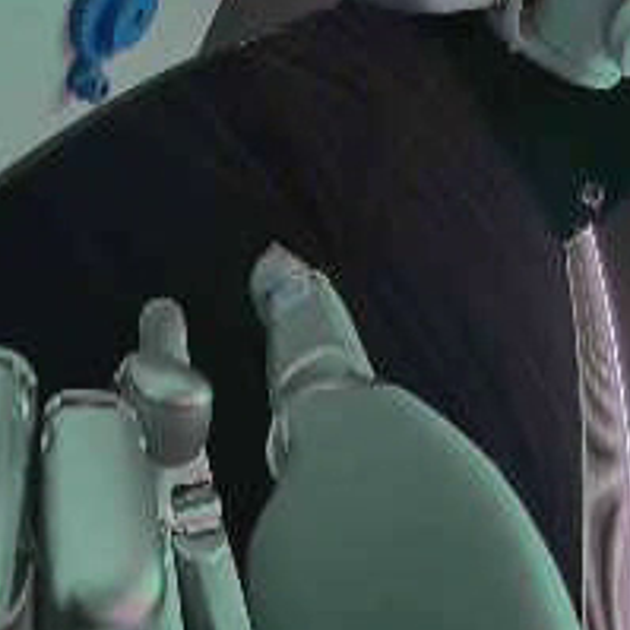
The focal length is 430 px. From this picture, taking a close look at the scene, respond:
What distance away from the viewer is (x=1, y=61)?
5.78 inches

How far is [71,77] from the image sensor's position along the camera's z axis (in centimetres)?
20.2

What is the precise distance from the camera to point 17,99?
17.4cm

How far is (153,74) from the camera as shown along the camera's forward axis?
303 mm

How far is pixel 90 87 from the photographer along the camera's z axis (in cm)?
20.8

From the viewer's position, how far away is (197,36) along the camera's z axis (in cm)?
32.8

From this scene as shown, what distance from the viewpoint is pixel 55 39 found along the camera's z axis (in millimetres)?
173

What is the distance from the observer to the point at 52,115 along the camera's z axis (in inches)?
8.35

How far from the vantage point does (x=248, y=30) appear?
42.8cm
